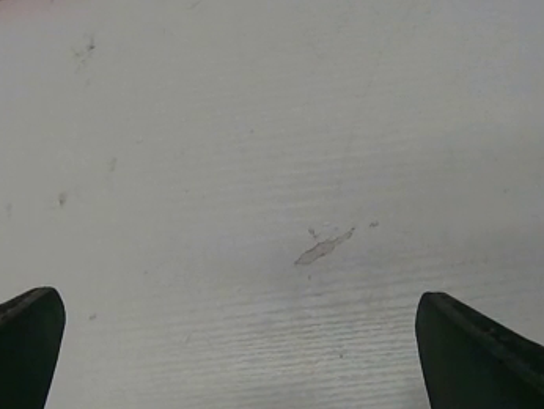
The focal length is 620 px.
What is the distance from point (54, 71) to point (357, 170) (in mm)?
173

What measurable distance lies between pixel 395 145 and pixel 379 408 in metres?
0.111

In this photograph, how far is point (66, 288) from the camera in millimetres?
282

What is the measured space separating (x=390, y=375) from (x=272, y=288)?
2.35 inches

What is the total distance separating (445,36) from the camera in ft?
0.925

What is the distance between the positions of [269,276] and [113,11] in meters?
0.172

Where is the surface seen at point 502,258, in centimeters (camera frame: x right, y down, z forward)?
(9.1, 2.2, 24.3)

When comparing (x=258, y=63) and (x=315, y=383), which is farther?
(x=258, y=63)

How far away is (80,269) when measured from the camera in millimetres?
284

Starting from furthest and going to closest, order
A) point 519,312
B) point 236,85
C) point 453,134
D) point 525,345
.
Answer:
point 236,85 → point 453,134 → point 519,312 → point 525,345

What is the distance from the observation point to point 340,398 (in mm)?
239

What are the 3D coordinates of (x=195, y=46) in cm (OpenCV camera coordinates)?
(-3.8, -7.9, 31.1)

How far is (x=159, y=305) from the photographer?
0.269 meters

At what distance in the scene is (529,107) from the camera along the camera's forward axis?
0.262 m

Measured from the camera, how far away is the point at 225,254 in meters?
0.270

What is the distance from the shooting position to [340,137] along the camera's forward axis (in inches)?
10.89

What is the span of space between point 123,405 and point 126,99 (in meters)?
0.148

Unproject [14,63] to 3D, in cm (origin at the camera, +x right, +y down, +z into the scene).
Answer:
(-14.0, -7.7, 33.5)

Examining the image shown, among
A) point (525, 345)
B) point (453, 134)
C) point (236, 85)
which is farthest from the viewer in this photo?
point (236, 85)

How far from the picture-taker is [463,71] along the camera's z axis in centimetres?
27.4

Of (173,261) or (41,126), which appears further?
(41,126)

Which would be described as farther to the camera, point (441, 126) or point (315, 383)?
point (441, 126)

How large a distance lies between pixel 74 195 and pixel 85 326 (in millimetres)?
65
